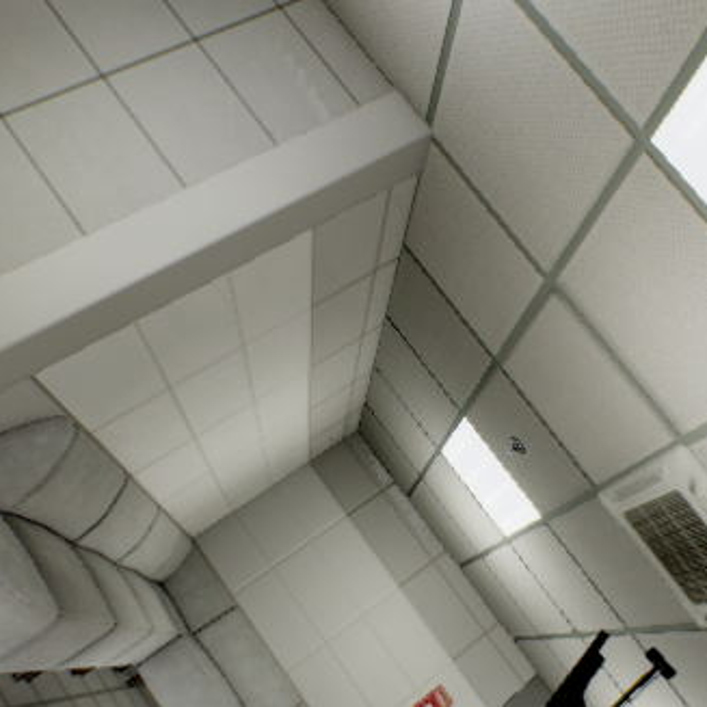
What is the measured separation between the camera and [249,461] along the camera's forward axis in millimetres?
6561

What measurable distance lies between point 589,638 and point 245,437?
10.9 feet

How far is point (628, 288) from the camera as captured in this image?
2.87m

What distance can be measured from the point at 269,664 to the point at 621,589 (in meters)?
4.07

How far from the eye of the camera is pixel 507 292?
375cm

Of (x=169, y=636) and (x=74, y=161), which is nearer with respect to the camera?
(x=74, y=161)

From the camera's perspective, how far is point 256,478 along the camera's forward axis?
7.22 meters

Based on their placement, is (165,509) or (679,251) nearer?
(679,251)

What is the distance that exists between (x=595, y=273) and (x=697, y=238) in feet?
2.02

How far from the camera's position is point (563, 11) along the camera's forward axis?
2.50 metres

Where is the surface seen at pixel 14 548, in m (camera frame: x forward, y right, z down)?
(3.22, -1.48, 0.88)

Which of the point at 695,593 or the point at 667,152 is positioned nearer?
the point at 667,152

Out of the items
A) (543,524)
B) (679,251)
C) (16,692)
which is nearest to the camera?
(679,251)

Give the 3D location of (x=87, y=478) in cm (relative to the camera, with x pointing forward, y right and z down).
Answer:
(408, -147, 73)

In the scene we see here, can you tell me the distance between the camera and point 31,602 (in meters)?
3.13

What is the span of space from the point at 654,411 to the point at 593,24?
1684mm

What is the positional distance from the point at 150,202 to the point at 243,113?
2.16 ft

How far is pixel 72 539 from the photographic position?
448 centimetres

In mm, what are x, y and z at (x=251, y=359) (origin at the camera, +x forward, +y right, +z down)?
(4669, -633, 70)

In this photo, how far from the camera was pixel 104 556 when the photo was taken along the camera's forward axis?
5.30m

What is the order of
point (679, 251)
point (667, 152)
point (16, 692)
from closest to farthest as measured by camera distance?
point (667, 152) → point (679, 251) → point (16, 692)

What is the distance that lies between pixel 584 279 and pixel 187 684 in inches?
205

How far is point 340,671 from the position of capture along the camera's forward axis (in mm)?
7135
